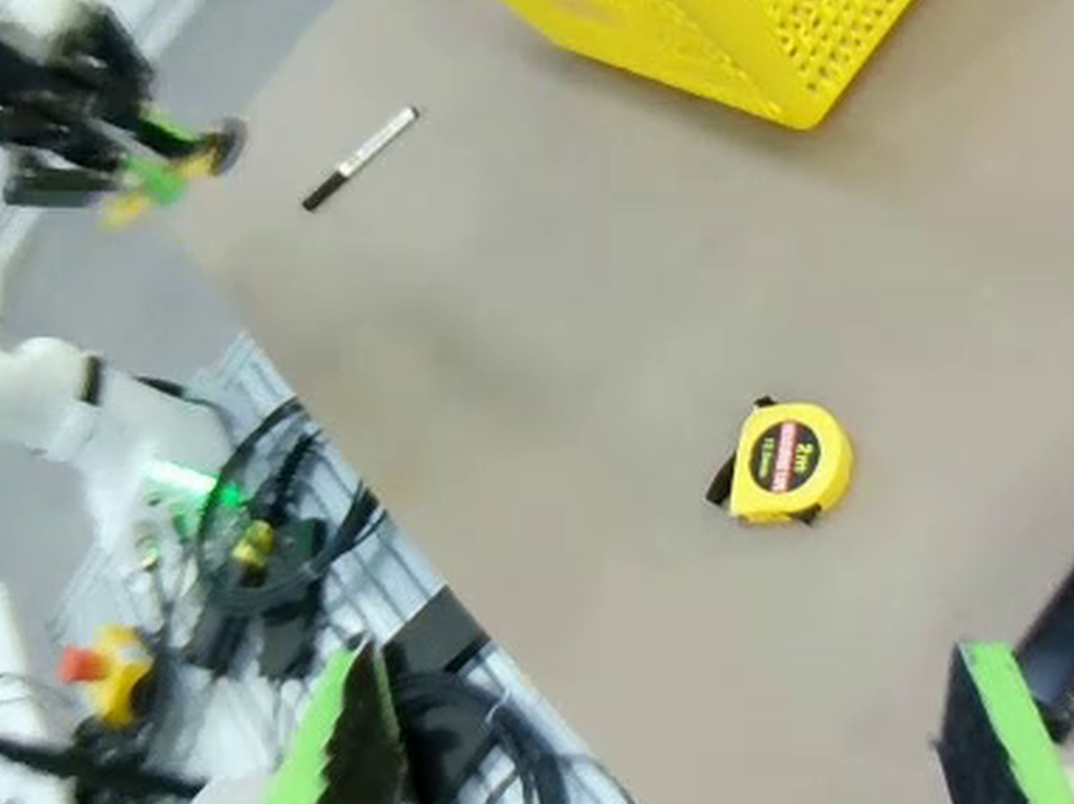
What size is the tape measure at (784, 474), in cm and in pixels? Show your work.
Real span ≈ 6.5 cm
Endpoints: (759, 521), (821, 407)
Span in the image = √((821 − 759)² + (521 − 407)²) = 130 px
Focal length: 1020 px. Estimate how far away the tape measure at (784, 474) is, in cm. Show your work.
Depth = focal length × real span / span in the image = 1020 × 6.5 / 130 = 51.0 cm
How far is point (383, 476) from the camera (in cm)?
68.2
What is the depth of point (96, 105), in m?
0.496
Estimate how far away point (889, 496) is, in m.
0.489
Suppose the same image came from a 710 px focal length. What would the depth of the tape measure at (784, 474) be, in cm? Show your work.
Depth = focal length × real span / span in the image = 710 × 6.5 / 130 = 35.5 cm
